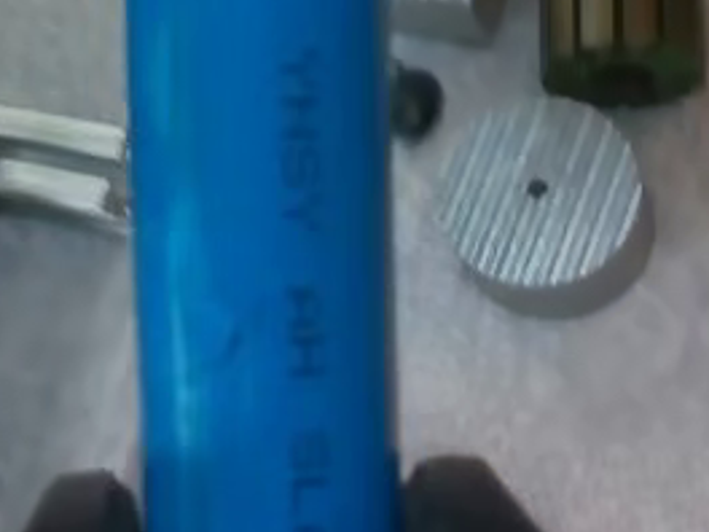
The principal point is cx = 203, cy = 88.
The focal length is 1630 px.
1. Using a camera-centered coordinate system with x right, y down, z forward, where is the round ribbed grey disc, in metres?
0.079, 0.029, 0.385
